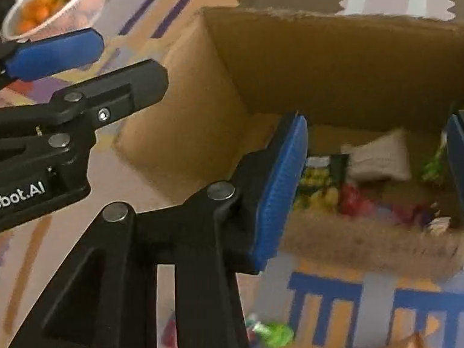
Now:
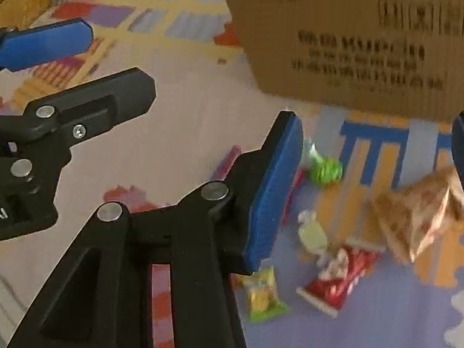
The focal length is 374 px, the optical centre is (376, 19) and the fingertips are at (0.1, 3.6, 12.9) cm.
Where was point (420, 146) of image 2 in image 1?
[374, 304]
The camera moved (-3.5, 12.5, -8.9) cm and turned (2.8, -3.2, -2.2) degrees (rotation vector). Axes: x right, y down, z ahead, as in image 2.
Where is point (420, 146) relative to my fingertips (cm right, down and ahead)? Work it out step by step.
In image 1: (374, 304)
Lens distortion: too large to triangulate
Depth ≈ 30.8 cm
Right of the camera ≈ 3.7 cm
Down from the camera ≈ 10.9 cm
From the fingertips = (right, down, depth) - fingertips = (3.7, 10.9, 30.8) - (0.1, 3.6, 12.9) = (3.6, 7.3, 17.9) cm
Between the fingers? no
